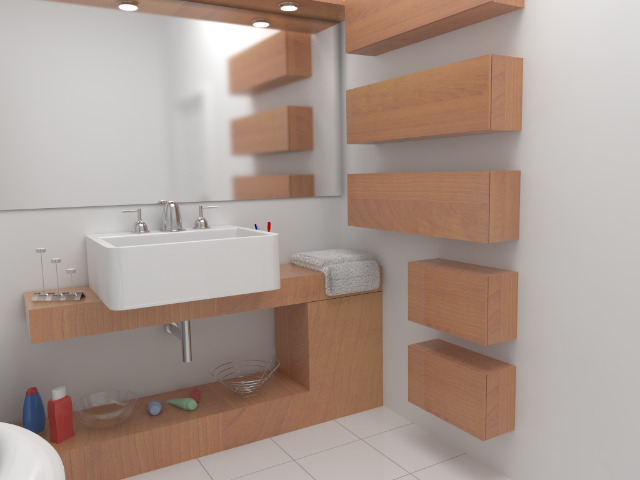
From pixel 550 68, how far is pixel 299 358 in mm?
1620

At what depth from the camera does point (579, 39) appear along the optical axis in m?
1.71

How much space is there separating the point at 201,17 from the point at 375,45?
79cm

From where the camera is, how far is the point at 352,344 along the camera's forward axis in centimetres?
264

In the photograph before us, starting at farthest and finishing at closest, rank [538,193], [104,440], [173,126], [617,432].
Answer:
[173,126]
[104,440]
[538,193]
[617,432]

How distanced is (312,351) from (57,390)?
1.05 metres

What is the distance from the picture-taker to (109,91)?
7.61 ft

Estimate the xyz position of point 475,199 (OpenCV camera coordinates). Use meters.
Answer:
(0.54, -0.14, 1.92)

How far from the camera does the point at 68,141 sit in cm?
226

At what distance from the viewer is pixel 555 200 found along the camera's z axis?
1831 mm

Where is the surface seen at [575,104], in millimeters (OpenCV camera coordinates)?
(805, -427, 1742)

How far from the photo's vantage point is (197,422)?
2.28 m

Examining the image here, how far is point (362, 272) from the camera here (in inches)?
102

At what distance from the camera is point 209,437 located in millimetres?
2314

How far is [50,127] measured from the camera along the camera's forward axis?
2.22m

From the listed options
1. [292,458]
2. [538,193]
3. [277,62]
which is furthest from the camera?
[277,62]

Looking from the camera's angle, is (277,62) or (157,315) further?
(277,62)

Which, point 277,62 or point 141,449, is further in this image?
point 277,62

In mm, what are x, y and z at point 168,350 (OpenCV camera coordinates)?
(-699, 509, 2557)

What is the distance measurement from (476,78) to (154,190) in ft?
4.67

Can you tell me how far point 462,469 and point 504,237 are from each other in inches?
37.0

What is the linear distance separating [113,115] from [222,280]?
88 centimetres

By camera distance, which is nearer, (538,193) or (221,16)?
(538,193)
